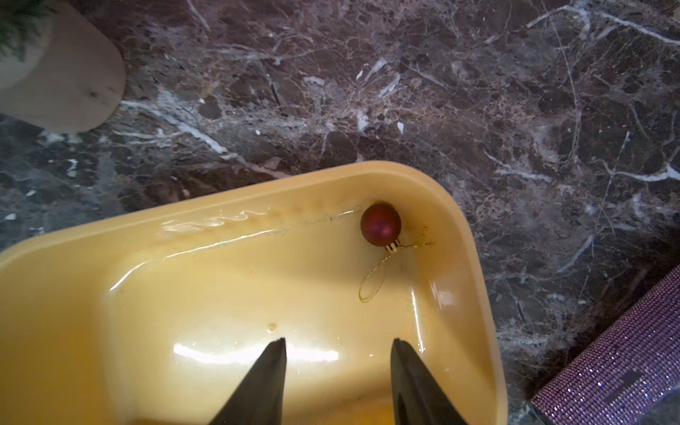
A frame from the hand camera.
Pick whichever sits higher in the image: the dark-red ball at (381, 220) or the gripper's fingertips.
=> The dark-red ball at (381, 220)
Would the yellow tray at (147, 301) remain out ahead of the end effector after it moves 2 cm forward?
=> Yes
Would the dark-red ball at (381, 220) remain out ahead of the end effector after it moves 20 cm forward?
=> No
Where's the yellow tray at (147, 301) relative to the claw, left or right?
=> Left
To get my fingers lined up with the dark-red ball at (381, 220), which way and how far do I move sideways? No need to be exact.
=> Right by 1 in
